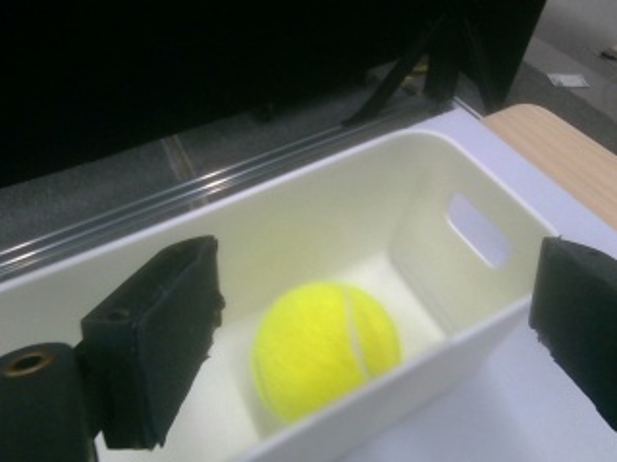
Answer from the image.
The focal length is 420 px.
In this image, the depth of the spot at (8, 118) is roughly 95.3 cm.
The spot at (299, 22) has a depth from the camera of 107.5 cm.
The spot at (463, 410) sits 20.7 cm from the camera.
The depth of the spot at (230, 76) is 111.6 cm.
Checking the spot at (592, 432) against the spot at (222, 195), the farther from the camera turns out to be the spot at (222, 195).
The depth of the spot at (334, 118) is 135.6 cm.
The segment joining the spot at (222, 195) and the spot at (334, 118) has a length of 45.5 cm.
